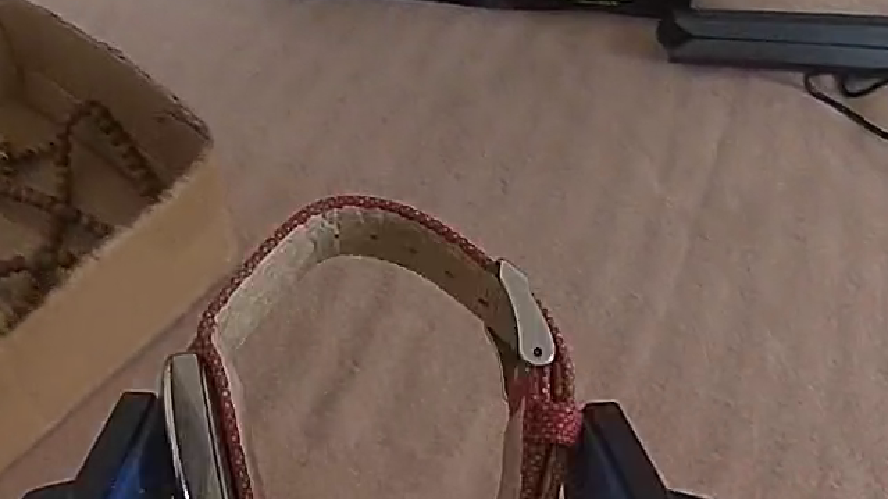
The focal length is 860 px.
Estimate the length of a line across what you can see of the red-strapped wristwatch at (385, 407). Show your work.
Actual size ≈ 5.6 cm
Edge pixels: (160, 394), (580, 420)
Size in pixels = √((580 - 160)² + (420 - 394)²) = 421 px
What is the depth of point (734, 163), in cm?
35.1
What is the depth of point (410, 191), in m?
0.35
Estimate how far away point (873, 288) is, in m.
0.30
